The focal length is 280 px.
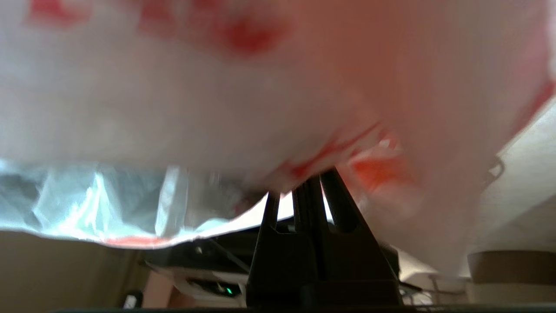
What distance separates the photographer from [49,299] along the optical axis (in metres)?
0.875

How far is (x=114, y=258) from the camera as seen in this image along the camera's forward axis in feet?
3.248

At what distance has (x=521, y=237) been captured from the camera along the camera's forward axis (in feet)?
2.469

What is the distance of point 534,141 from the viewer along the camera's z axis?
452mm

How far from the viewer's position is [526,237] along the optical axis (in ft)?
2.450

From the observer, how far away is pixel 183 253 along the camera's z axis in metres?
0.417

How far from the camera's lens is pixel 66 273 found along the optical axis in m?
0.922

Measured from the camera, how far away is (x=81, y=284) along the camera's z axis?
92.8cm

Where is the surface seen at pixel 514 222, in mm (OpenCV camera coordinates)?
(581, 159, 687)

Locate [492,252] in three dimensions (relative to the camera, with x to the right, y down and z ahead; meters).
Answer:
(0.692, 0.306, 0.905)

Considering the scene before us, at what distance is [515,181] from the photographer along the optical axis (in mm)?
546
